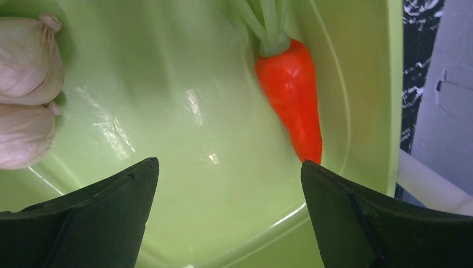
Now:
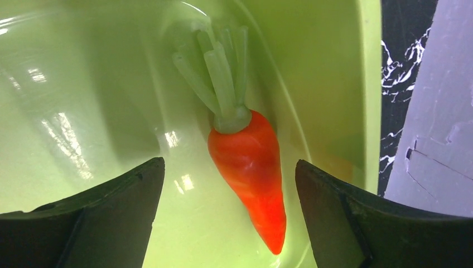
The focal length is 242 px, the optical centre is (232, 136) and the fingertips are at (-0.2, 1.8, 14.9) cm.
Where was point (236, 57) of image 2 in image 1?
out of view
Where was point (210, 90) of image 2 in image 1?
[257, 17]
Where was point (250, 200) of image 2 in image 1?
[288, 118]
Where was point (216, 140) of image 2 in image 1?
[261, 63]
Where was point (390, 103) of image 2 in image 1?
[417, 31]
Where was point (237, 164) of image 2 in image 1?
[278, 85]
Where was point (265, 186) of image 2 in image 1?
[302, 103]
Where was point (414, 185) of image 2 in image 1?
[444, 117]
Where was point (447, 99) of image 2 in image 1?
out of view
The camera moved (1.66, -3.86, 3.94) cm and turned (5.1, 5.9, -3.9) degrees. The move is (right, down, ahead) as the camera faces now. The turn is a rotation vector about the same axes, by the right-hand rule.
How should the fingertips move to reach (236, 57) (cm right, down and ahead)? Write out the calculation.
Same point in image 1: out of view, so can't triangulate
Estimated depth ≈ 13.8 cm
Right of the camera = (x − centre x) × depth ÷ focal length = (236 − 232) × 13.8 ÷ 242 = 0.2 cm
Down from the camera = (y − centre y) × depth ÷ focal length = (57 − 136) × 13.8 ÷ 242 = -4.5 cm
Offset = (right, down, depth) − fingertips = (0.2, -4.5, 13.8) − (-0.2, 1.8, 14.9) = (0.4, -6.3, -1.1) cm
Between the fingers? no
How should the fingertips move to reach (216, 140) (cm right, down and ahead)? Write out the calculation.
Same point in image 1: (261, 63)
Lens distortion: small
Without the rotation = (261, 63) rotated by (-5.1, -5.9, 3.9) degrees = (240, 88)
Shift in y = 88 − 140 = -52 px
Pixels from centre = 88 − 136 = -48 px
Depth = (focal length × move down − pixels from centre × move ahead) ÷ shift = (242 × (-3.86) − (-48) × 3.94) ÷ (-52) = (-934.12 − (-189.12)) ÷ (-52) = -745 ÷ (-52) = 14.3 cm
Right of the camera = (x − centre x) × depth ÷ focal length = (216 − 232) × 14.3 ÷ 242 = -0.9 cm
Down from the camera = (y − centre y) × depth ÷ focal length = (140 − 136) × 14.3 ÷ 242 = 0.2 cm
Offset = (right, down, depth) − fingertips = (-0.9, 0.2, 14.3) − (-0.2, 1.8, 14.9) = (-0.7, -1.6, -0.6) cm
Between the fingers? maybe
